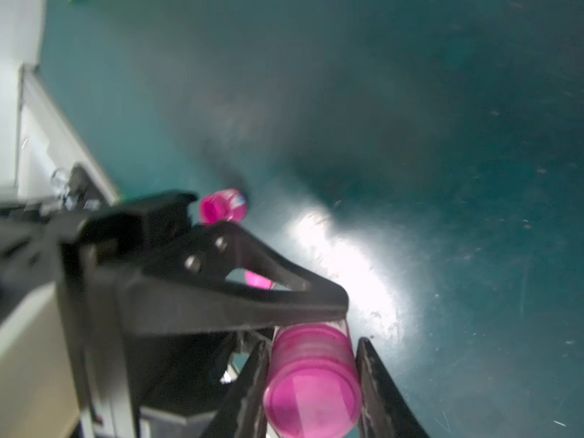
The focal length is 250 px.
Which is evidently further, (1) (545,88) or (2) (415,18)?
(2) (415,18)

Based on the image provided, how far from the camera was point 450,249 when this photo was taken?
170 millimetres

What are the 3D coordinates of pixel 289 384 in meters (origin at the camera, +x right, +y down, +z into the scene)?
(0.000, 0.049, 0.079)

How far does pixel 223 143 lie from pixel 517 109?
239mm

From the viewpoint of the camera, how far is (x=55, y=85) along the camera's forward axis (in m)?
0.422

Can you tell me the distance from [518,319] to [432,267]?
0.060m

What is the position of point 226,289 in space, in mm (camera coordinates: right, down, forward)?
(-23, 24, 92)

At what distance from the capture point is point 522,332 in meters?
0.157

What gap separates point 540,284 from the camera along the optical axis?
14.7cm

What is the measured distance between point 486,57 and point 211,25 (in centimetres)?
23.3

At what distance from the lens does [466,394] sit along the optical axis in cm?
18.4

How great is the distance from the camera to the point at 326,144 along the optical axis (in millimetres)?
202

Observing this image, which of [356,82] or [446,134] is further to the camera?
[356,82]

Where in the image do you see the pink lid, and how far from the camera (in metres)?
(311, 391), 0.078 metres

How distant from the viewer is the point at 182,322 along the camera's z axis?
91 millimetres

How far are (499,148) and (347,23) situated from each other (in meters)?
0.131

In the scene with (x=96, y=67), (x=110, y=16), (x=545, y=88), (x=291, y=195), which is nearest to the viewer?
(x=545, y=88)

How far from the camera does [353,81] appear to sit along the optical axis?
0.594 ft
